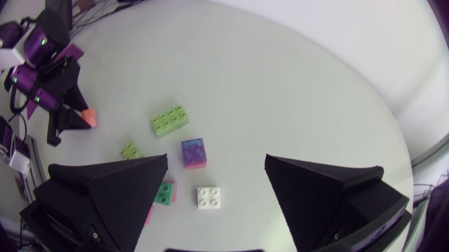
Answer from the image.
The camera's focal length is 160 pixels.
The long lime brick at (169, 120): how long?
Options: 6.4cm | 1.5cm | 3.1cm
6.4cm
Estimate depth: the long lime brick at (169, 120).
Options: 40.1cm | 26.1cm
26.1cm
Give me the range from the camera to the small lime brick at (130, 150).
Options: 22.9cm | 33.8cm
22.9cm
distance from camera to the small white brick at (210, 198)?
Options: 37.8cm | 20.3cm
20.3cm
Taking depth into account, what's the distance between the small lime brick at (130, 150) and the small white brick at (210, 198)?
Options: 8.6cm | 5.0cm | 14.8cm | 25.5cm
14.8cm
